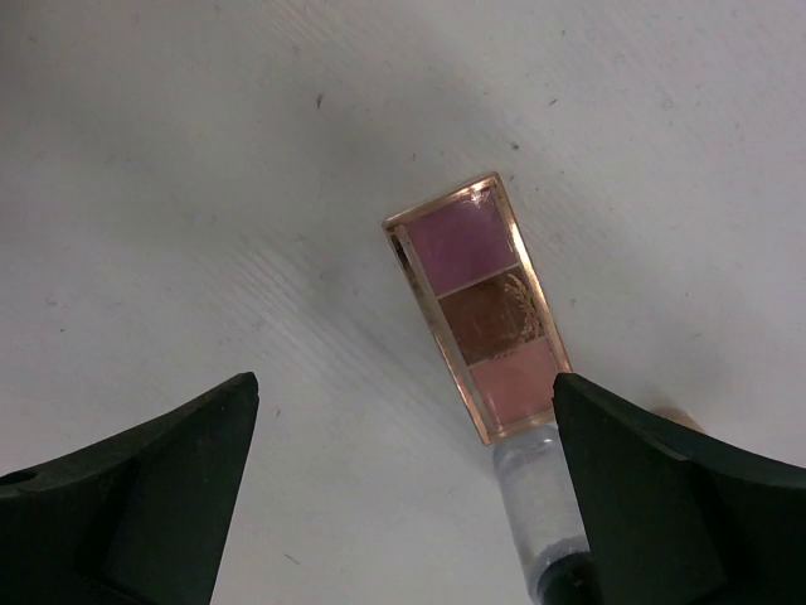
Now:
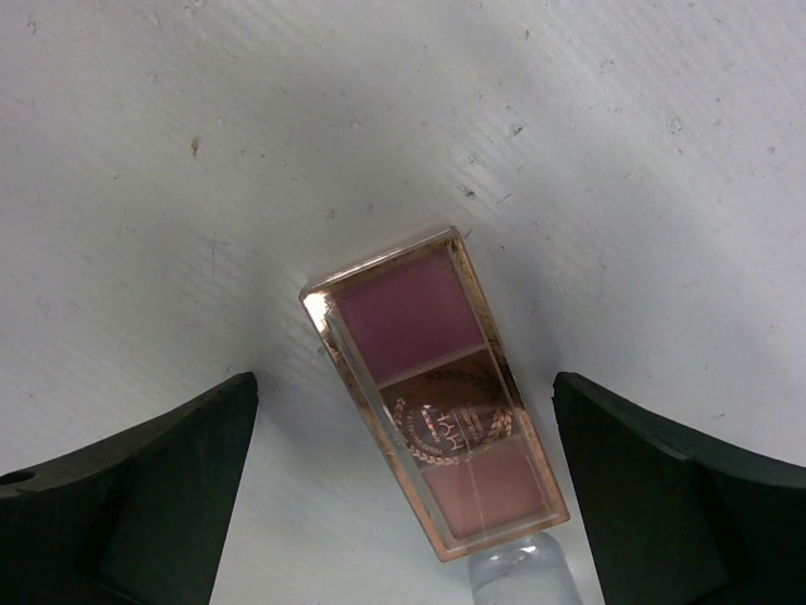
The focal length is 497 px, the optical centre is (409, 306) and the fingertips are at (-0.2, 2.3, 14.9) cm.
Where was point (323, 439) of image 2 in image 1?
[391, 338]
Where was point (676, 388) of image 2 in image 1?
[662, 311]
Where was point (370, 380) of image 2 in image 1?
[431, 292]
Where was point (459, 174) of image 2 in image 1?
[508, 132]
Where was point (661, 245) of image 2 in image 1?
[653, 194]
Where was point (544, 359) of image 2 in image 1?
[562, 279]
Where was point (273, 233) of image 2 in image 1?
[368, 172]
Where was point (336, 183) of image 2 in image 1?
[418, 135]
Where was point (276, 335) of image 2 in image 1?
[361, 252]
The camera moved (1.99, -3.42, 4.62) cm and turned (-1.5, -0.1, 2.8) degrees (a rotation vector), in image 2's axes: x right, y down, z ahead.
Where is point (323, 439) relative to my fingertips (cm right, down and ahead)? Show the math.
In image 1: (391, 338)
Lens distortion: small
Without the rotation = (391, 338) rotated by (1.5, 0.1, -2.8) degrees = (393, 326)
Disparity in y = 326 − 439 = -113 px
Pixels from centre = 326 − 306 = 20 px
Depth = (focal length × move down − pixels from centre × move ahead) / disparity = (497 × (-3.42) − 20 × 4.62) / (-113) = (-1699.74 − 92.4) / (-113) = -1792.14 / (-113) = 15.9 cm
Right of the camera = (x − centre x) × depth / focal length = (323 − 409) × 15.9 / 497 = -2.8 cm
Down from the camera = (y − centre y) × depth / focal length = (439 − 306) × 15.9 / 497 = 4.3 cm
From the fingertips = (right, down, depth) − fingertips = (-2.8, 4.3, 15.9) − (-0.2, 2.3, 14.9) = (-2.6, 2.0, 1.0) cm
If I closed now, would that point be between the fingertips? no
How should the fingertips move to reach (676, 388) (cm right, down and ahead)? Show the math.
In image 1: (662, 311)
Lens distortion: small
Without the rotation = (662, 311) rotated by (1.5, 0.1, -2.8) degrees = (663, 286)
Disparity in y = 286 − 388 = -102 px
Pixels from centre = 286 − 306 = -20 px
Depth = (focal length × move down − pixels from centre × move ahead) / disparity = (497 × (-3.42) − (-20) × 4.62) / (-102) = (-1699.74 − (-92.4)) / (-102) = -1607.34 / (-102) = 15.8 cm
Right of the camera = (x − centre x) × depth / focal length = (676 − 409) × 15.8 / 497 = 8.5 cm
Down from the camera = (y − centre y) × depth / focal length = (388 − 306) × 15.8 / 497 = 2.6 cm
From the fingertips = (right, down, depth) − fingertips = (8.5, 2.6, 15.8) − (-0.2, 2.3, 14.9) = (8.7, 0.3, 0.9) cm
If I closed now, would that point be between the fingertips? no
